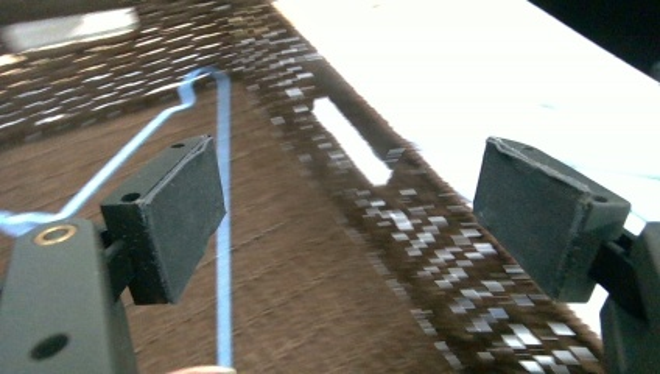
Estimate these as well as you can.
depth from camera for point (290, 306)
~23.7 cm
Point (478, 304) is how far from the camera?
~18.2 cm
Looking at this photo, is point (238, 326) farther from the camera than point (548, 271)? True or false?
True
